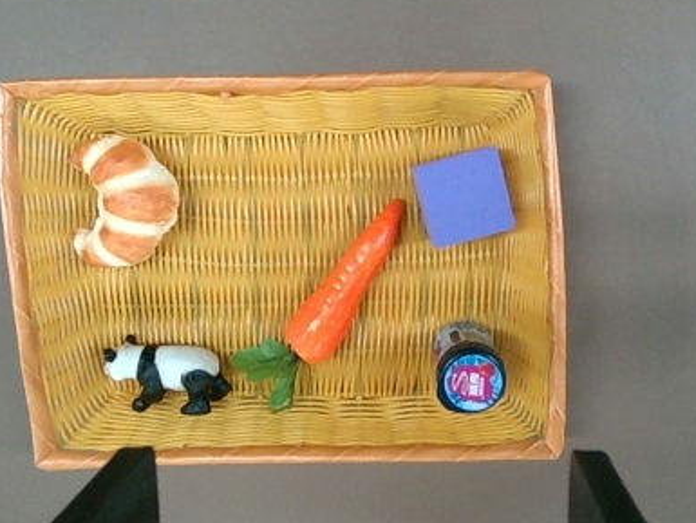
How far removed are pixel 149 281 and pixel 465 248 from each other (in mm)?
254

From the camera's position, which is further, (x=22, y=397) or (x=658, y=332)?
(x=22, y=397)

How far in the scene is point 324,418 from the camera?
22.09 inches

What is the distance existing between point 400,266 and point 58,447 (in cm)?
29.3

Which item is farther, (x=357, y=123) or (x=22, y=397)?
(x=22, y=397)

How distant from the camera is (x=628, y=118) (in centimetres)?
53.8

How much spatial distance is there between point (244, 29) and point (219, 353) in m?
0.259

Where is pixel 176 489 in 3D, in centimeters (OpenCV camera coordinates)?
(-14.2, 19.0, 60.9)

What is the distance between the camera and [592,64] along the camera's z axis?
0.534 meters

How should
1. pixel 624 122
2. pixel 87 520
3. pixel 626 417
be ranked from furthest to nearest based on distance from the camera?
pixel 626 417 > pixel 624 122 > pixel 87 520

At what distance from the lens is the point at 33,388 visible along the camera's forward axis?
539 millimetres

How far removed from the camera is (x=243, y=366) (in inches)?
22.36

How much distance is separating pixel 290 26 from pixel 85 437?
354mm

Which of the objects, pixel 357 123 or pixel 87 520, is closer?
pixel 87 520

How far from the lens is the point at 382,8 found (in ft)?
1.768

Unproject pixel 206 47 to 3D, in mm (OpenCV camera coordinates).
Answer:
(-110, -168, 553)

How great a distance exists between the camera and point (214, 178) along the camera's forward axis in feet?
1.846

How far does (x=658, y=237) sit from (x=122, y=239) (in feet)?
1.375

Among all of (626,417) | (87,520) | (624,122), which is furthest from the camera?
(626,417)

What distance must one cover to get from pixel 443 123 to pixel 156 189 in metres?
0.221

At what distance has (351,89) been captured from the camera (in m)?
0.490

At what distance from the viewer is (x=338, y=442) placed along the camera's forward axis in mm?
541

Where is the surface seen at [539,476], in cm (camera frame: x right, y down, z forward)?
(16.2, 18.1, 58.6)
